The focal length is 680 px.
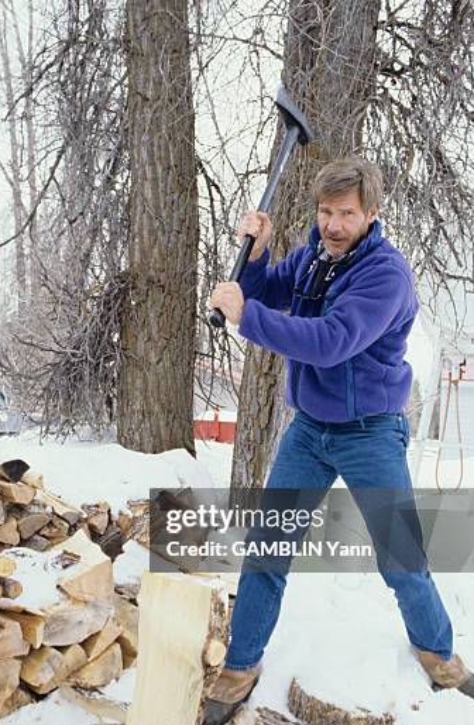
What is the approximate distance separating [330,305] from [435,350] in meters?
2.58

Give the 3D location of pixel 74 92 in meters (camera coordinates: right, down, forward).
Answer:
(-0.95, -1.58, 4.01)

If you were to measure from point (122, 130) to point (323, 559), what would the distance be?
267cm

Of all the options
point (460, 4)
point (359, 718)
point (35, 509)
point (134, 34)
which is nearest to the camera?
point (359, 718)

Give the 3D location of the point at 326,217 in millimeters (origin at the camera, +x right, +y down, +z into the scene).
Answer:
(271, -438, 2082)

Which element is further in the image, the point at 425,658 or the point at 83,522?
the point at 83,522

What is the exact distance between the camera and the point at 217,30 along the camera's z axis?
11.1ft

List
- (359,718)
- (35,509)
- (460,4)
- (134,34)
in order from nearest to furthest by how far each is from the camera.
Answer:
(359,718), (35,509), (460,4), (134,34)

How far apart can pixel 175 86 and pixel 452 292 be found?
2.03 metres

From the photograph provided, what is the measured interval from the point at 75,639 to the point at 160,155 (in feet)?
8.76

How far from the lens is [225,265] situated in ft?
13.1

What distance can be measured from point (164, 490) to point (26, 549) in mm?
874

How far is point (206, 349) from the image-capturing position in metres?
4.49

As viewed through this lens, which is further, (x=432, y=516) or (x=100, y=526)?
(x=432, y=516)

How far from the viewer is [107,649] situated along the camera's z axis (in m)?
2.22

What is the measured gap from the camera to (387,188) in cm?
350

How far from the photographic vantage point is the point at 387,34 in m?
3.45

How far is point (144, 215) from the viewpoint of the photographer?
12.7 feet

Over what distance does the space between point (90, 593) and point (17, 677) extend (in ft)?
1.12

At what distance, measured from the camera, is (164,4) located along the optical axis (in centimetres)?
373

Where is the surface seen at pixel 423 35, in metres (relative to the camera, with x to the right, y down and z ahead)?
(0.89, -1.55, 3.30)

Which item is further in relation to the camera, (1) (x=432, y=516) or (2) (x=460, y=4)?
(1) (x=432, y=516)

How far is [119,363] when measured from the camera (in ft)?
12.8
